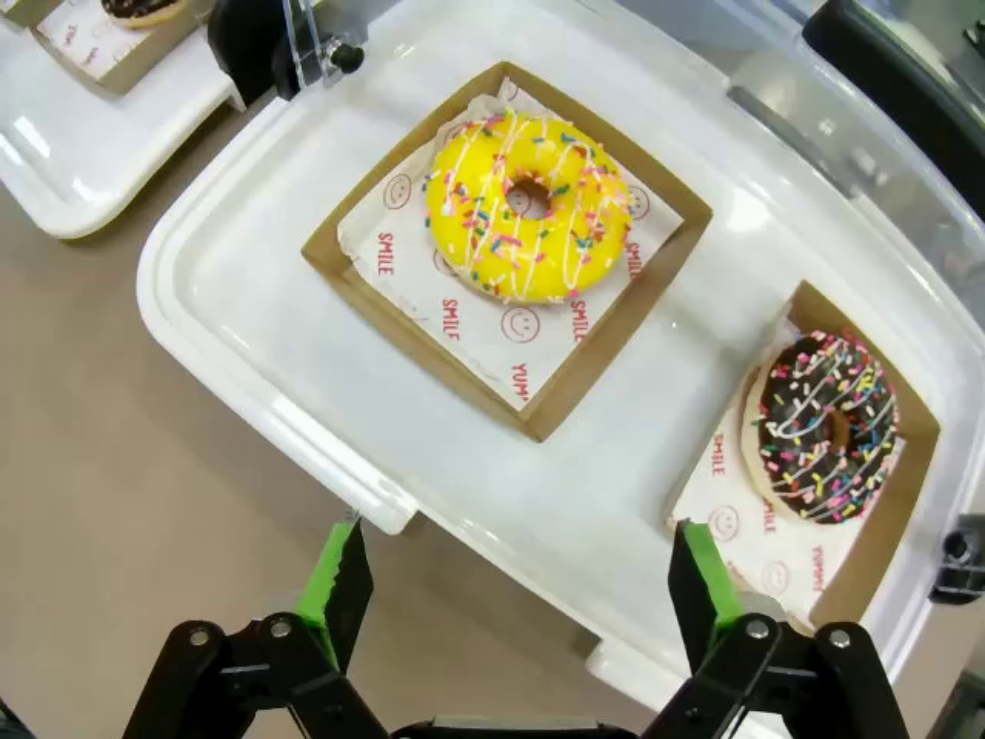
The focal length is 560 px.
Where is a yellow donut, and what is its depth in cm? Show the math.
Location: (525, 260)
Edges: (435, 171), (622, 246)
Span in pixels = sqrt((622 - 435)**2 + (246 - 171)**2) = 201 px
Actual span ~ 8.9 cm
Depth = focal length * actual span / span in pixels = 560 * 8.9 / 201 = 24.8 cm
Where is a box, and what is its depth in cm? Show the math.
Location: (596, 350)
Edges: (395, 148), (629, 335)
Span in pixels = sqrt((629 - 395)**2 + (335 - 148)**2) = 300 px
Actual span ~ 13.7 cm
Depth = focal length * actual span / span in pixels = 560 * 13.7 / 300 = 25.6 cm
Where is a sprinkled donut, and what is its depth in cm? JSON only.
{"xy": [822, 414], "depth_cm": 23.6}
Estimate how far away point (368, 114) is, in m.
0.266
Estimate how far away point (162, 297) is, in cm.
22.6
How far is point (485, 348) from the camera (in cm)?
25.6
